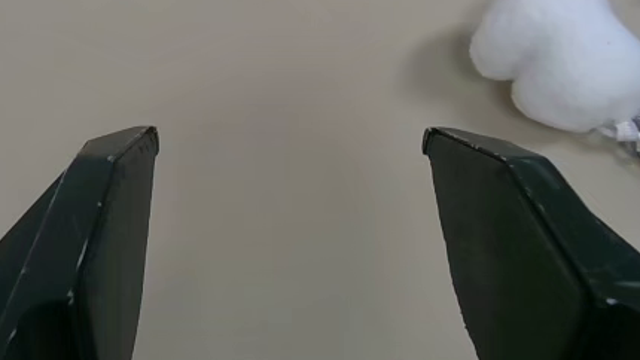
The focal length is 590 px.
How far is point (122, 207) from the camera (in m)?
0.074
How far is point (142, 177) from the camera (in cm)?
8.6
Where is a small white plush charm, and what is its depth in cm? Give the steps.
Pixel: (549, 37)
Opposite edges: (518, 108), (610, 9)
Size in pixels = sqrt((610 - 518)^2 + (108 - 9)^2) = 135 px
Physical size ≈ 4.6 cm
Distance from the camera = focal length * physical size / size in pixels = 590 * 4.6 / 135 = 20.1 cm
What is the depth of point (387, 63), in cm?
23.2
